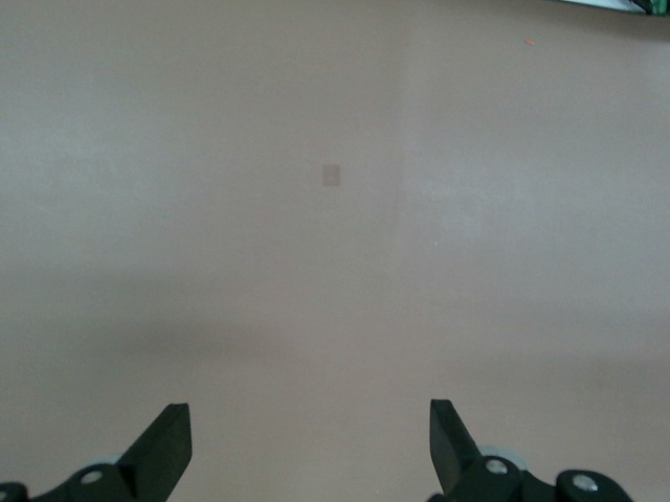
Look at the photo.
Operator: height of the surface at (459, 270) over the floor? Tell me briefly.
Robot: Measured up from the floor, the surface at (459, 270) is at 0.0 centimeters.
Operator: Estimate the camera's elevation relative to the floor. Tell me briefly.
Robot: The camera is 57.2 centimeters above the floor.
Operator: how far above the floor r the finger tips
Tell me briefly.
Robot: The tool tip's height over the floor is 41.2 centimeters.
